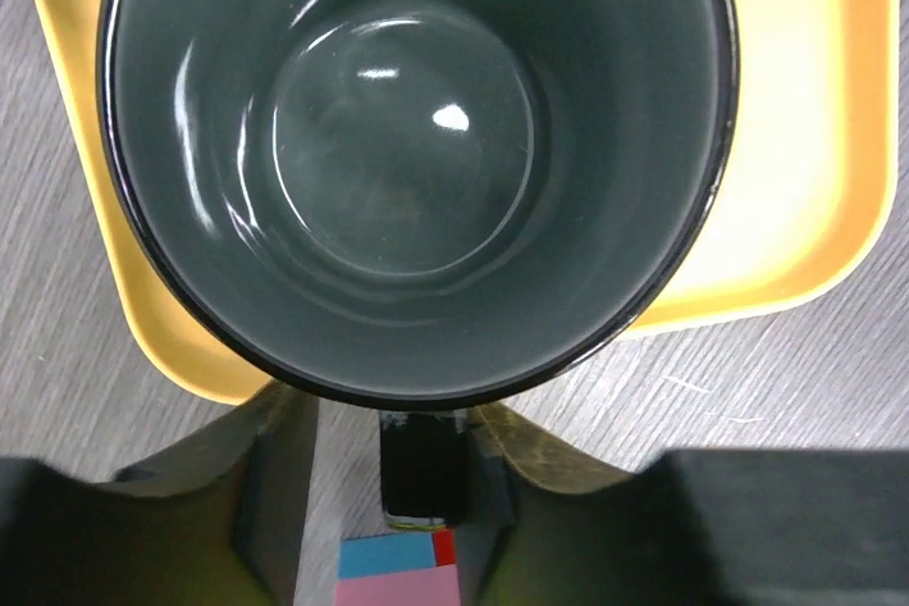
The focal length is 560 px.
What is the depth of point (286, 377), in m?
0.093
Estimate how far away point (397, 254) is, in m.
0.128
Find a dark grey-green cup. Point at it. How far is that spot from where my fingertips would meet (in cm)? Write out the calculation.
Where the fingertips would meet: at (377, 368), depth ≈ 14.9 cm
Dark grey-green cup: at (419, 164), depth ≈ 12.8 cm
Forward = object depth − fingertip depth = 12.8 − 14.9 = -2.1 cm
Right of the fingertips ≈ 1.0 cm
Down from the fingertips ≈ -5.0 cm
Total distance = √(forward² + right² + down²) = √((-2.1)² + 1.0² + (-5.0)²) = 5.5 cm
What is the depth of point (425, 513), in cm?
10.7
